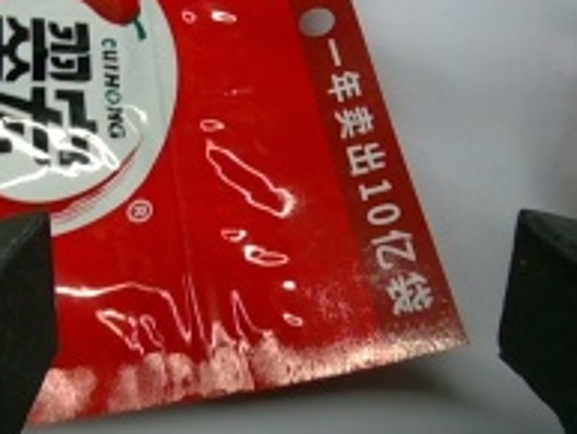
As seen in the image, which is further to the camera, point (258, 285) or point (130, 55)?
point (130, 55)

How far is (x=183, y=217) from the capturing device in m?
0.130

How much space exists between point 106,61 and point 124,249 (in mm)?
49

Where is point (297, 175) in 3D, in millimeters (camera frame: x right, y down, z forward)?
(1, -9, 134)

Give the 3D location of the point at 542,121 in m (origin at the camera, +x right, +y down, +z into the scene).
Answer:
(0.059, -0.022, 0.157)

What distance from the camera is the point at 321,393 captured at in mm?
122

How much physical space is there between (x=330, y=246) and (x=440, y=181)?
3.5 centimetres

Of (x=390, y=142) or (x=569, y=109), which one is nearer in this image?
(x=390, y=142)

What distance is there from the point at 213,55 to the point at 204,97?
0.039 ft

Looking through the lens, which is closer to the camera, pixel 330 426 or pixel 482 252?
pixel 330 426

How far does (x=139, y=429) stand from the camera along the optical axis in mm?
115

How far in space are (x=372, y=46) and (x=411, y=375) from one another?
0.264 feet

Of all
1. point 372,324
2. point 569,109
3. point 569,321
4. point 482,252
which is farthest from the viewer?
point 569,109

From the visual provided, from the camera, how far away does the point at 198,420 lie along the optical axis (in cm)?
11.7

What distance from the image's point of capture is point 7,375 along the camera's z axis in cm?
7.4

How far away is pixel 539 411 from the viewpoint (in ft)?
0.410

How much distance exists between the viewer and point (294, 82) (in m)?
0.144

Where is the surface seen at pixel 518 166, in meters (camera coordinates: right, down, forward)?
(0.051, -0.011, 0.151)

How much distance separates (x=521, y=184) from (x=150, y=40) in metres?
0.090

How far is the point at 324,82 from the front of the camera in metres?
0.143

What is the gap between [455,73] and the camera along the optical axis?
0.528 feet

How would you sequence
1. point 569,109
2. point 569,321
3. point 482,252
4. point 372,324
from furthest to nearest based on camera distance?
point 569,109 → point 482,252 → point 372,324 → point 569,321
